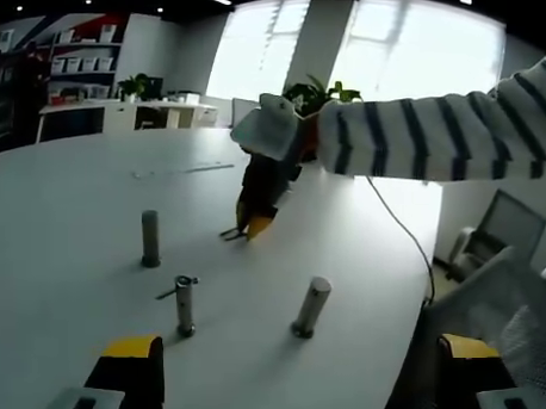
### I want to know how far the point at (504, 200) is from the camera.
~3.5 feet

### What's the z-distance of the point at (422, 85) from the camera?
~6.5 feet

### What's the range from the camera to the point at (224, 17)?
~11.9 feet

